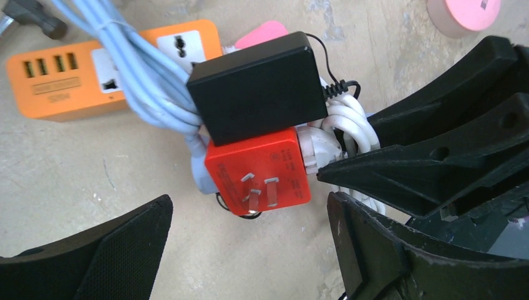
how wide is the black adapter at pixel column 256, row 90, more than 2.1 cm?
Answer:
yes
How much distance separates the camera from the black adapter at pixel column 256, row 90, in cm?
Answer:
It's 14.1 cm away.
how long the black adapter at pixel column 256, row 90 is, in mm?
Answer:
It's 66 mm long.
